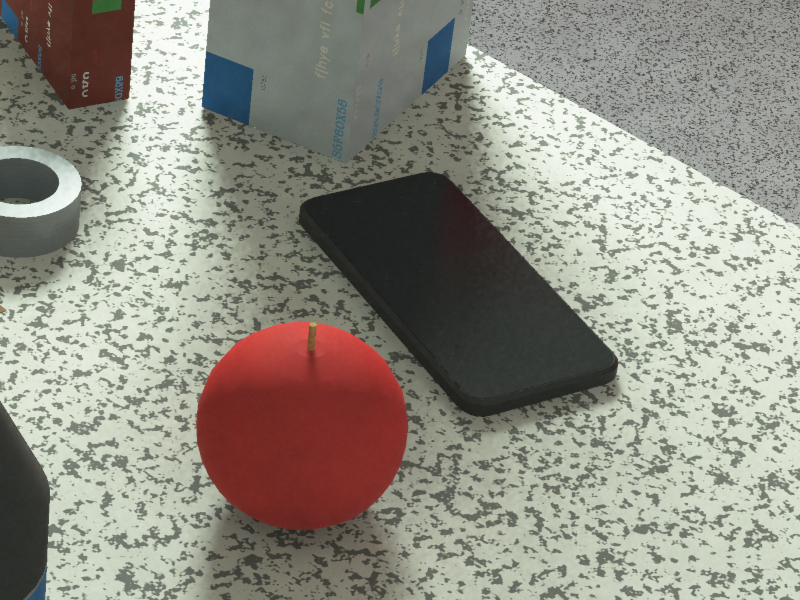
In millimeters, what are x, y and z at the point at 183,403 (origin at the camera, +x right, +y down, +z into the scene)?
(-79, 38, 1119)

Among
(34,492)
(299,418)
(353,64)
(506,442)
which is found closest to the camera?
(34,492)

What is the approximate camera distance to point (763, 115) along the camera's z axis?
302.2cm

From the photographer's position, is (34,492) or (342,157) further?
(342,157)

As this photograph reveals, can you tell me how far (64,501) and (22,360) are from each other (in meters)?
0.081

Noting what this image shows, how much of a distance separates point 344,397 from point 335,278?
0.545 ft

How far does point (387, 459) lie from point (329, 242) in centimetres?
17.5

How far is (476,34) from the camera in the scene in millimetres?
3089

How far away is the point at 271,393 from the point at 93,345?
134 mm

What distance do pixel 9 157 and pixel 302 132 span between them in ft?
0.418

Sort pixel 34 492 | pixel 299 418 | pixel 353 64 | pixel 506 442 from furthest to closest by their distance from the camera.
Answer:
pixel 353 64 → pixel 506 442 → pixel 299 418 → pixel 34 492

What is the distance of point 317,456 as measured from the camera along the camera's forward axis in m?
1.027

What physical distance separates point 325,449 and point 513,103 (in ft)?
1.051

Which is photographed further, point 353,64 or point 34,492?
point 353,64

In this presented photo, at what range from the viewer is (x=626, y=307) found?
1197 millimetres

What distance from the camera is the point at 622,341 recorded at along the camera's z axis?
1.178 m

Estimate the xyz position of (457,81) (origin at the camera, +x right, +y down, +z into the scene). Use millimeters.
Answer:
(25, -94, 1318)

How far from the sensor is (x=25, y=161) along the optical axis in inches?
47.36

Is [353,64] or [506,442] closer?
[506,442]

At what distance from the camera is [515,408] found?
1135mm

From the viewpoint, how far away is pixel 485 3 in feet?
10.305

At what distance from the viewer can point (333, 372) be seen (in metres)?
1.035

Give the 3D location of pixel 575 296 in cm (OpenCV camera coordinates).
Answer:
(6.9, -0.1, 119.9)
